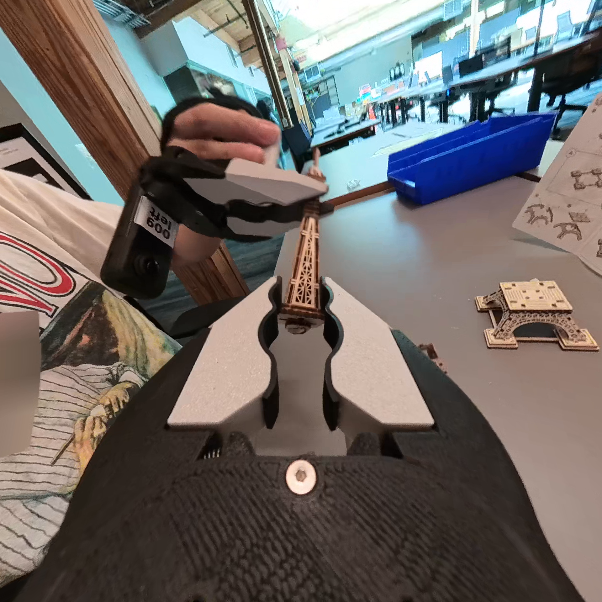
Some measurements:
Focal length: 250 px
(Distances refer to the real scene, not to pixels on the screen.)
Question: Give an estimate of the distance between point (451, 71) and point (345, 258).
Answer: approximately 4.953 meters

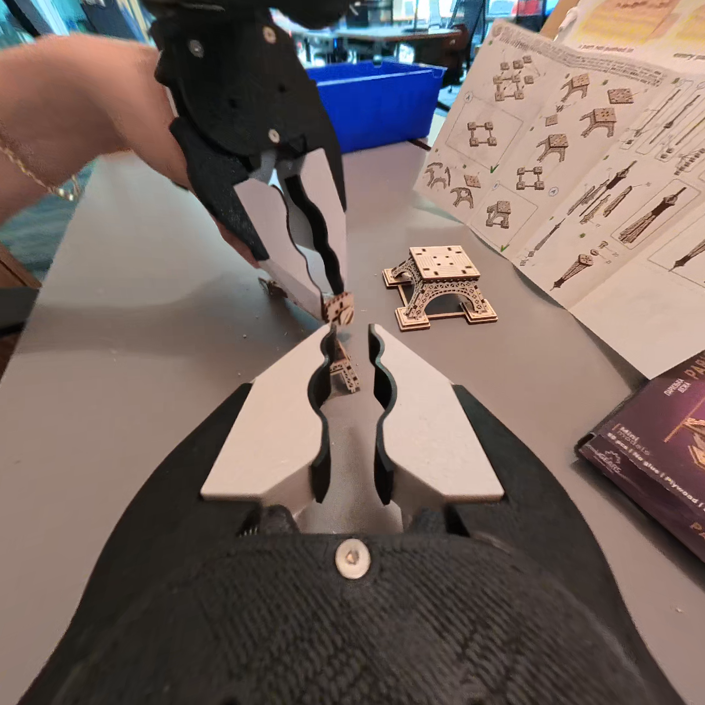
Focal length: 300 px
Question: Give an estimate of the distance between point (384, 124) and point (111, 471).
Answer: approximately 0.659 meters

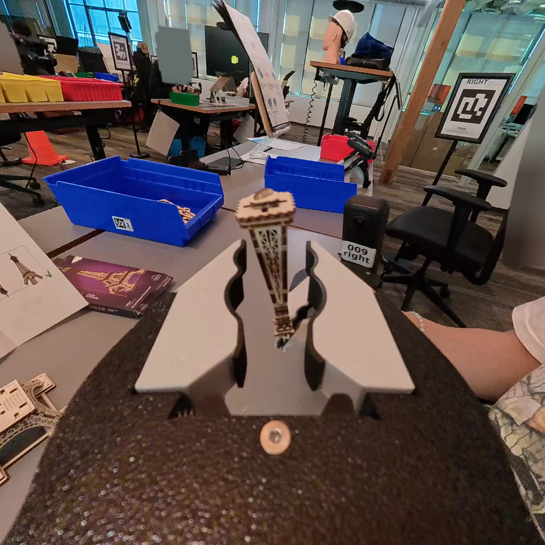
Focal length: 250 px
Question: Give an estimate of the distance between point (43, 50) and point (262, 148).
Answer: approximately 1.832 meters

